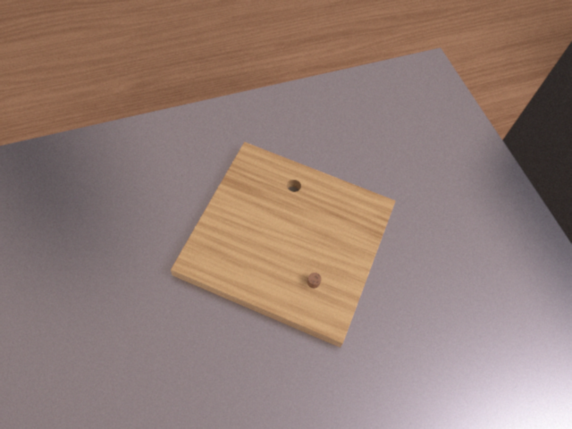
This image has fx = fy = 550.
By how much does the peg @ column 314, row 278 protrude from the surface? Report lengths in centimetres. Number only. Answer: 0.9
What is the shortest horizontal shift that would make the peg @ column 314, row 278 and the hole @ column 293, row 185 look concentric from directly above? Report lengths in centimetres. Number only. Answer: 10.2
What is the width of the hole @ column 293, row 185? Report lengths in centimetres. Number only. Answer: 1.5
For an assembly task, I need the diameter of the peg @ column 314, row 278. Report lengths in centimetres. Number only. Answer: 1.2
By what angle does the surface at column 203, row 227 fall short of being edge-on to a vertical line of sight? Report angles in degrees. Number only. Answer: 90
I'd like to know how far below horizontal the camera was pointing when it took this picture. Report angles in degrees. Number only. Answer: 60
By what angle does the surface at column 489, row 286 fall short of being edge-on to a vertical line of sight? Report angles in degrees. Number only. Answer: 90
